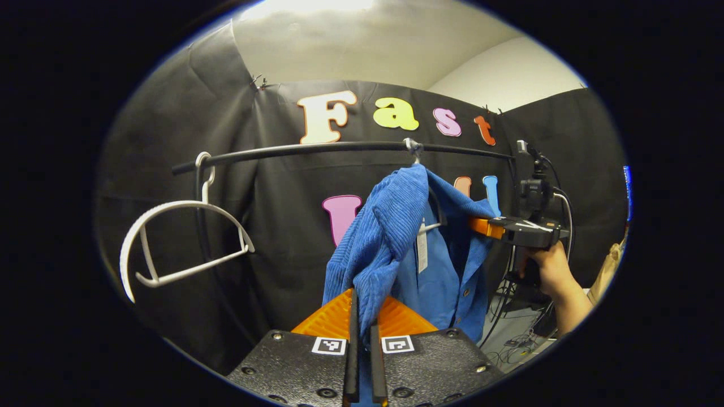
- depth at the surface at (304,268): 590 millimetres.
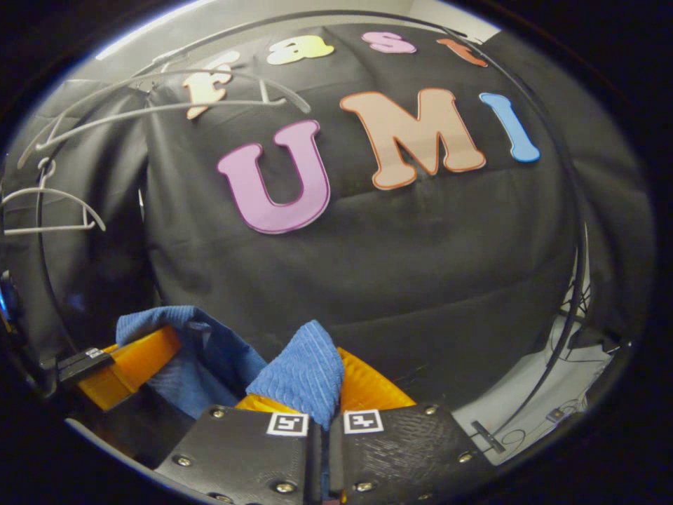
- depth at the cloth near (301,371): 98 millimetres.
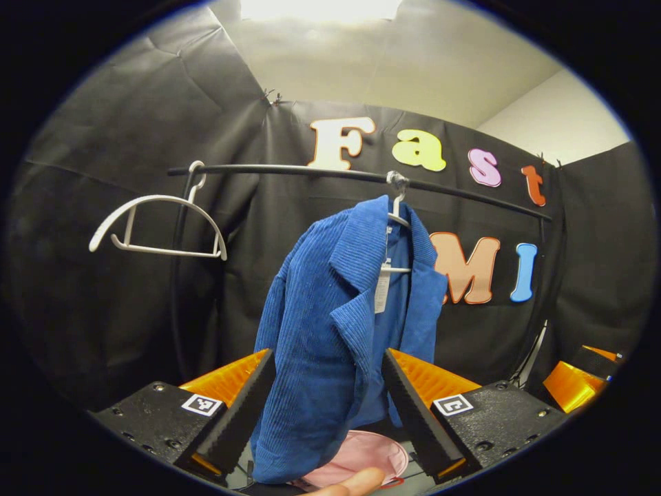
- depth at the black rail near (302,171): 332 millimetres.
